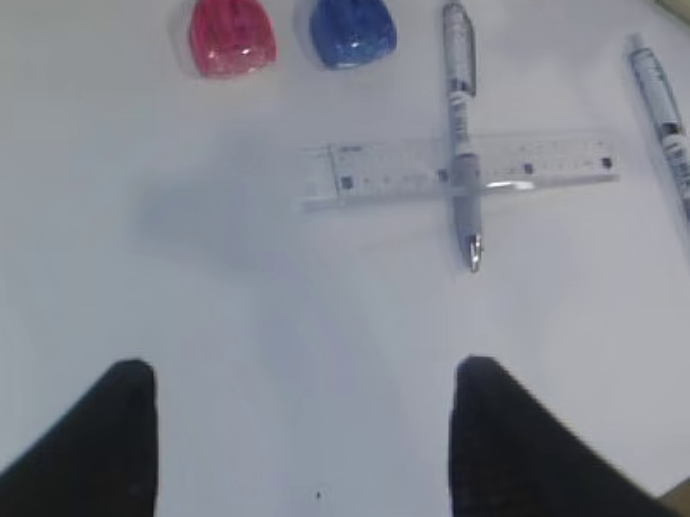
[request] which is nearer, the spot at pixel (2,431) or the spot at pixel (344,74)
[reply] the spot at pixel (2,431)
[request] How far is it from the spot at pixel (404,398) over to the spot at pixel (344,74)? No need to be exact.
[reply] about 155 mm
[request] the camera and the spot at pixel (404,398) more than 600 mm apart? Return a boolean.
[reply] false
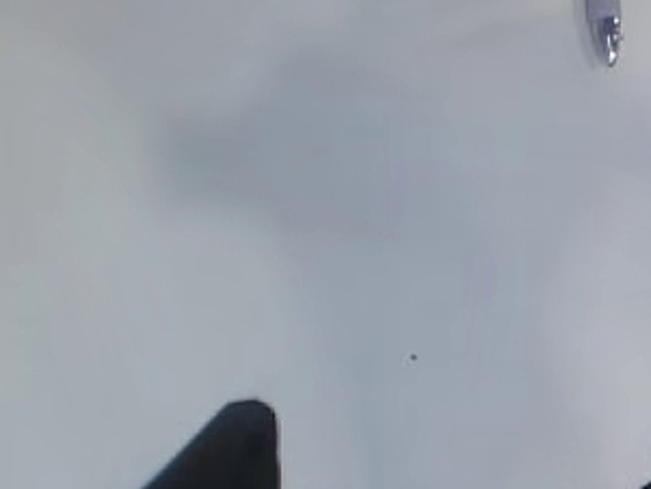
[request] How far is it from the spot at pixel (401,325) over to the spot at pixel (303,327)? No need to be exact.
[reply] about 30 mm
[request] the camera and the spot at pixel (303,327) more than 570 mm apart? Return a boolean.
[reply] false
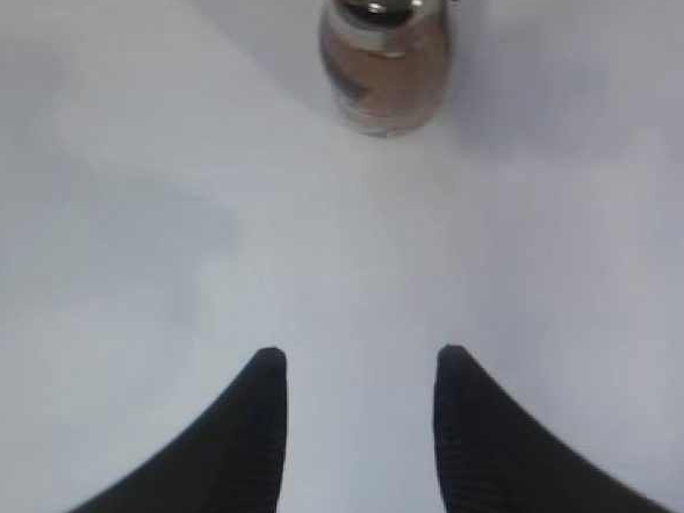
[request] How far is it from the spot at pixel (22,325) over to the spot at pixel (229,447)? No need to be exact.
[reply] about 291 mm
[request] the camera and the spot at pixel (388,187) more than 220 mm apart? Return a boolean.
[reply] true
